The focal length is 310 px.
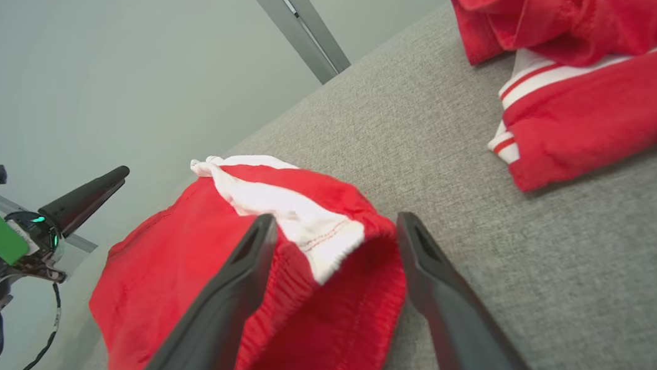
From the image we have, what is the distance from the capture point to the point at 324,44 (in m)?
0.563

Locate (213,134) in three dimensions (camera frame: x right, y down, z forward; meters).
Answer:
(-0.252, -0.112, 0.672)

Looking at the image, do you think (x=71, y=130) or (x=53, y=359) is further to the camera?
(x=71, y=130)

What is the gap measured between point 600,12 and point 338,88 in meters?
0.202

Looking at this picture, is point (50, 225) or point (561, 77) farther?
point (50, 225)

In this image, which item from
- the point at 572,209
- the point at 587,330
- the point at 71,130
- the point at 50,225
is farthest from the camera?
the point at 71,130

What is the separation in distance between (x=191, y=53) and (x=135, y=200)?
0.444m

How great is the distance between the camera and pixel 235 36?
54.6 centimetres

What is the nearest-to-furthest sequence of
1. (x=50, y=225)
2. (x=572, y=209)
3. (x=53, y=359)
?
(x=572, y=209) → (x=50, y=225) → (x=53, y=359)

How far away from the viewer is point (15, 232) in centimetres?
19.6

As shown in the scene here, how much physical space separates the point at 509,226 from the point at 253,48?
1.834 feet

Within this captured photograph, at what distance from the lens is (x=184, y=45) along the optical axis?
21.75 inches

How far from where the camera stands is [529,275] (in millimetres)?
98

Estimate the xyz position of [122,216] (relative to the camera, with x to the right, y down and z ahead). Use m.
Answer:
(-0.572, 0.087, 0.829)

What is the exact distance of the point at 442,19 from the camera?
0.810 feet

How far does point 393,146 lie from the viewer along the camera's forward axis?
174 millimetres

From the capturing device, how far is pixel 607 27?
10.5 cm

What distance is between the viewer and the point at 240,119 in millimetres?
653

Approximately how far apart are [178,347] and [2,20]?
76.9 centimetres

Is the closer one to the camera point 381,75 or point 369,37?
point 381,75

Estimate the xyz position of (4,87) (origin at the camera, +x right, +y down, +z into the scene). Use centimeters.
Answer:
(-65.0, -19.7, 58.1)

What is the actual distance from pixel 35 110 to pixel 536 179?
0.868 meters

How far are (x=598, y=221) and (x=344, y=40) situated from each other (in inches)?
21.35
